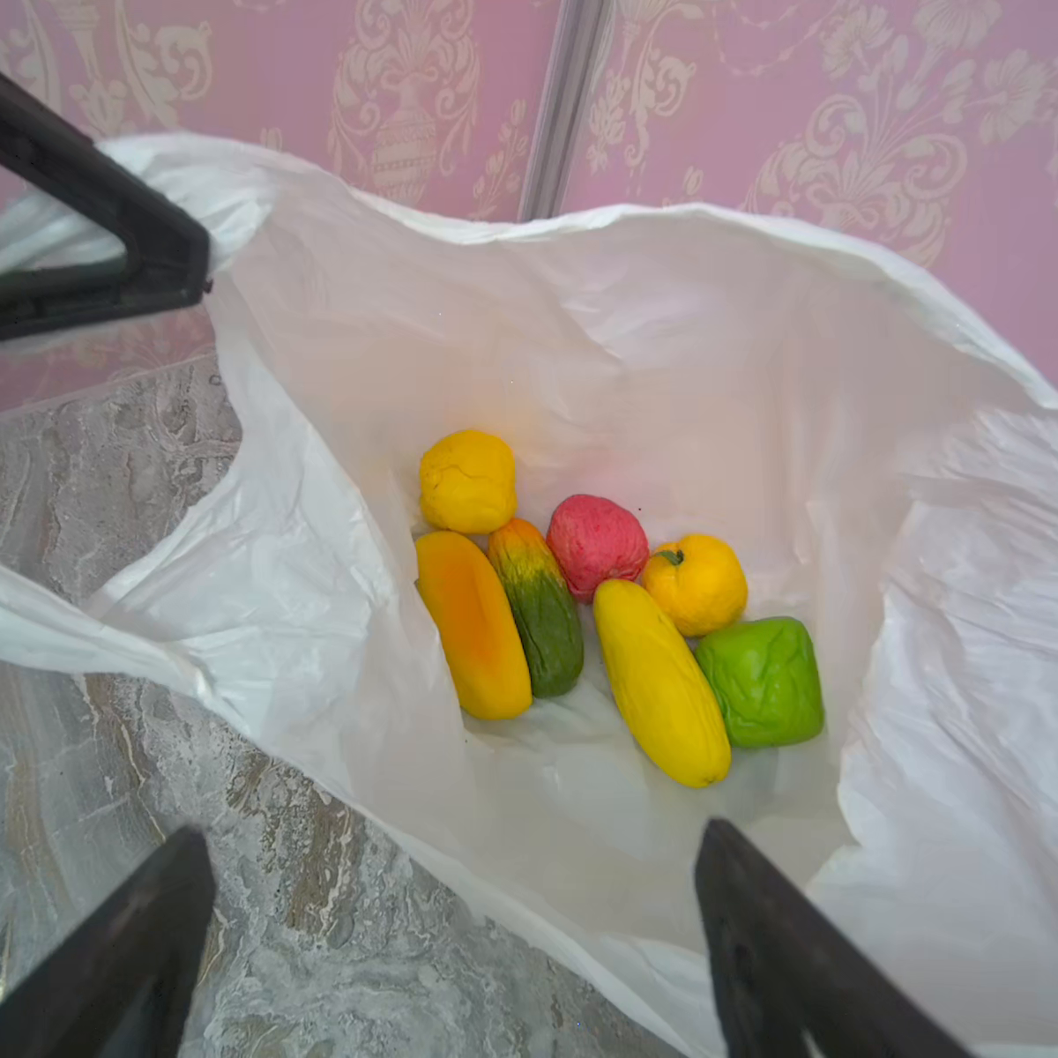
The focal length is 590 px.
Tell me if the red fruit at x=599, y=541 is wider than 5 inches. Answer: no
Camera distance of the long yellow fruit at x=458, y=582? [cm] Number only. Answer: 38.5
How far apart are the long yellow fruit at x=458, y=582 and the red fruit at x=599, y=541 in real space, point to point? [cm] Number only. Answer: 9.9
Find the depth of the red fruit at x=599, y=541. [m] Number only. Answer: 0.400
